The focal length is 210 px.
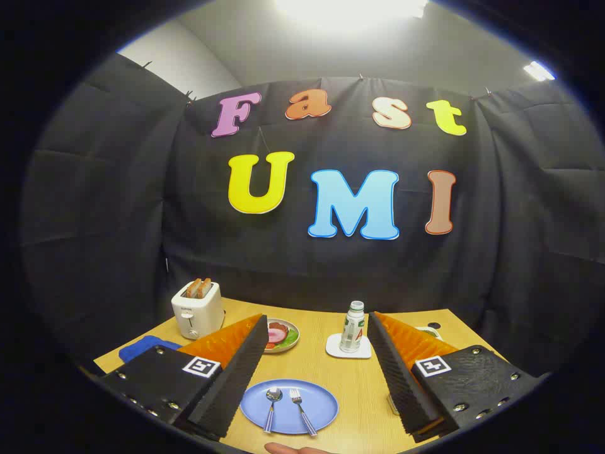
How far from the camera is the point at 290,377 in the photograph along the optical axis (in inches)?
15.23

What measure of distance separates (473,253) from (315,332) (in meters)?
0.754

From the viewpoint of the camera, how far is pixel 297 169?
2.704 feet

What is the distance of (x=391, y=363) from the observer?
76 millimetres

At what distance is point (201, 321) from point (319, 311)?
498 mm

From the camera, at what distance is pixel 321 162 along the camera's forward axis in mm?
802

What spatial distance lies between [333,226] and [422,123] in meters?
0.675

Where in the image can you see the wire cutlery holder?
[399,401]

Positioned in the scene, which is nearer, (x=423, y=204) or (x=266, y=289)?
(x=423, y=204)

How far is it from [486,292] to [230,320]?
113.6 cm

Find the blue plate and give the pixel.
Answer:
(317, 413)

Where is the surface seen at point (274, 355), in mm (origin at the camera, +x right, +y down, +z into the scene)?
(-92, 424, 485)

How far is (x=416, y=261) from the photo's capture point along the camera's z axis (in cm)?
72.2

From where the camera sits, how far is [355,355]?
473 millimetres

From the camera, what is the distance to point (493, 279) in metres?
0.617

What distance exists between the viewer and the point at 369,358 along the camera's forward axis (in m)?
0.460

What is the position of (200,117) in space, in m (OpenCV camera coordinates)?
(-0.649, -0.773, 0.989)

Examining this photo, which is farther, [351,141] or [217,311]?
[351,141]

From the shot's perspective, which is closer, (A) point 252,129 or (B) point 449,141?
(B) point 449,141
